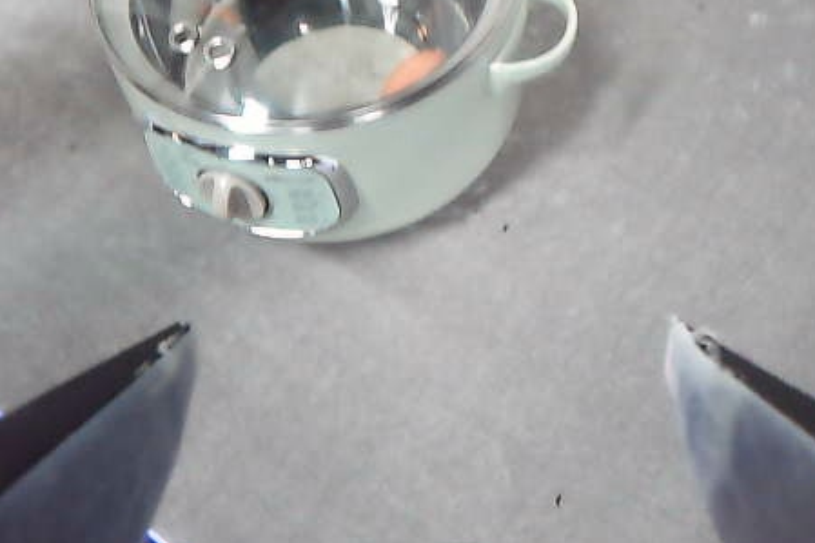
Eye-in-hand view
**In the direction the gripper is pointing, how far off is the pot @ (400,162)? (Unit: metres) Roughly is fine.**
0.30 meters

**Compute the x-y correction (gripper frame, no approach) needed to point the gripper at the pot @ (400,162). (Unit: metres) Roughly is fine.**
left by 0.03 meters, then down by 0.07 meters

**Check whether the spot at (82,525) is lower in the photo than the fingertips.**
yes

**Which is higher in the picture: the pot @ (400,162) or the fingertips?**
the pot @ (400,162)

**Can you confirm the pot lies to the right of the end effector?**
no

